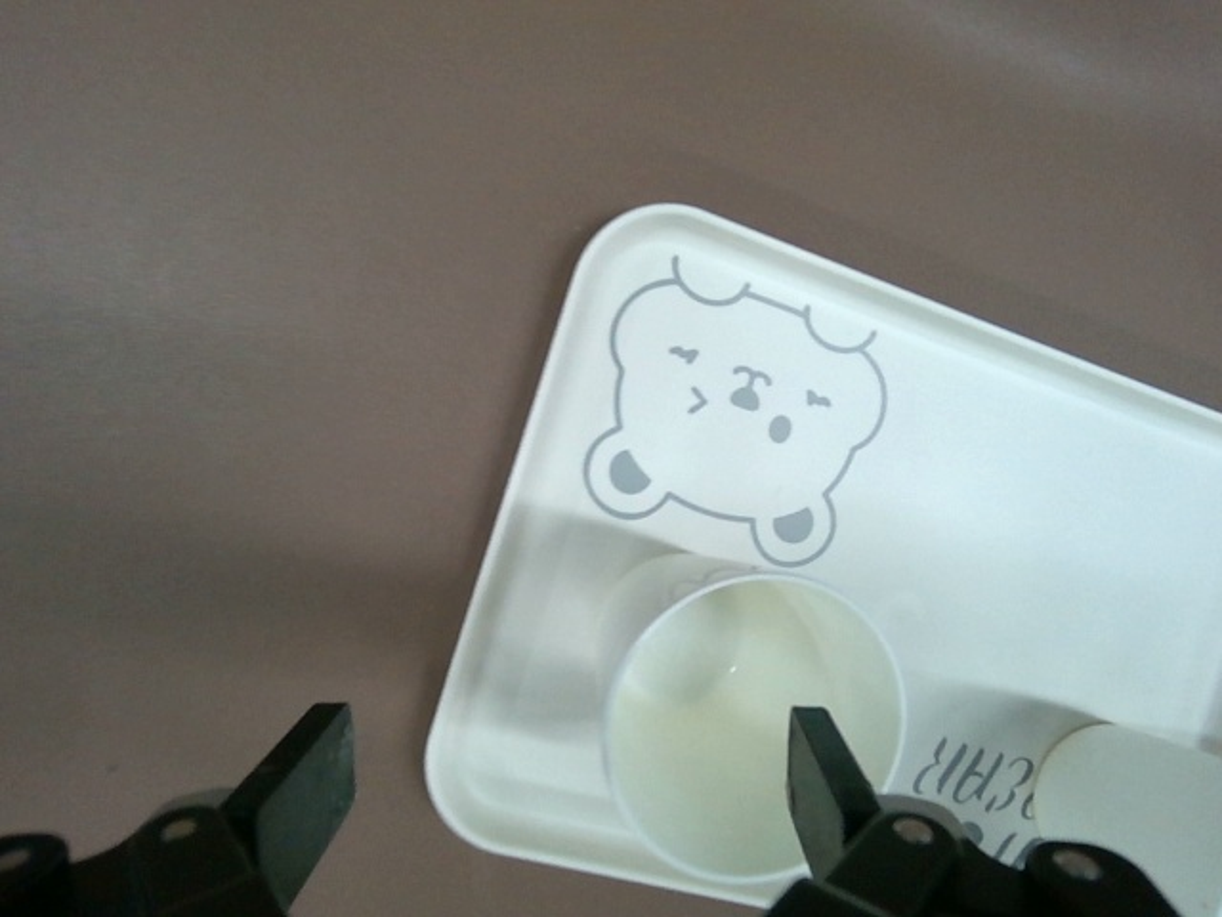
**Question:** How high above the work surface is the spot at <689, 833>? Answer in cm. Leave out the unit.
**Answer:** 7.0

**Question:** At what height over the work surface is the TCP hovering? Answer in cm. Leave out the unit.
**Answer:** 9.0

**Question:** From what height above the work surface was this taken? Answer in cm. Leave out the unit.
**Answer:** 25.0

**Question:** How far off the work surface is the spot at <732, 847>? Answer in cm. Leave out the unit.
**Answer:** 7.6

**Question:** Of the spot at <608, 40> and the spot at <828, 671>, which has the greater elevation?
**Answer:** spot at <828, 671>

